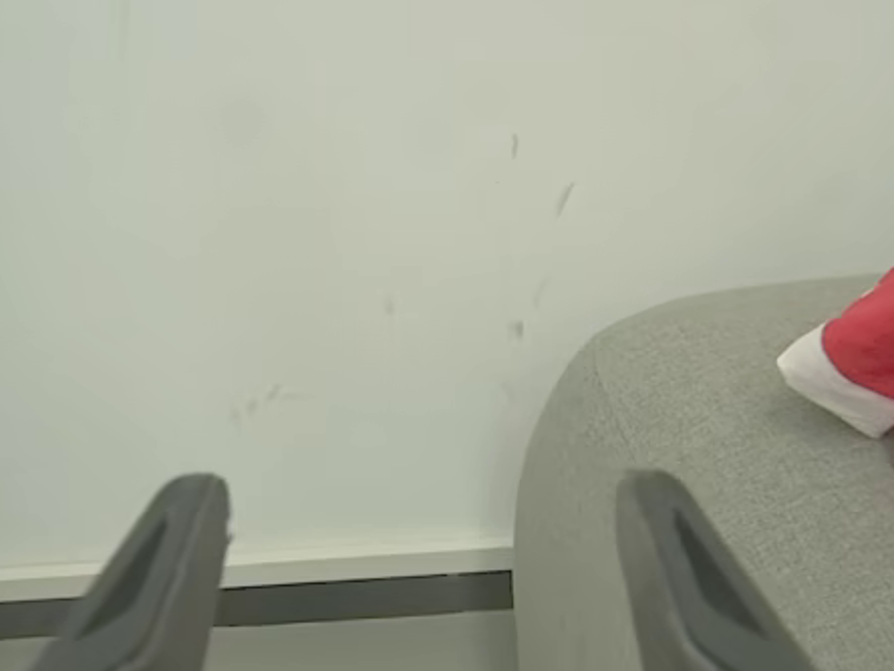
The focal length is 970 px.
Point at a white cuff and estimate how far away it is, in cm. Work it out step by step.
Position in the image: (818, 381)
Endpoints: (790, 346), (891, 426)
Size in pixels = √((891 - 790)² + (426 - 346)²) = 129 px
True size ≈ 4.8 cm
Depth = focal length · true size / size in pixels = 970 · 4.8 / 129 = 36.1 cm
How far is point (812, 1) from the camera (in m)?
0.583
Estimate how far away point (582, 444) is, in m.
0.472
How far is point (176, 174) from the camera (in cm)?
62.3
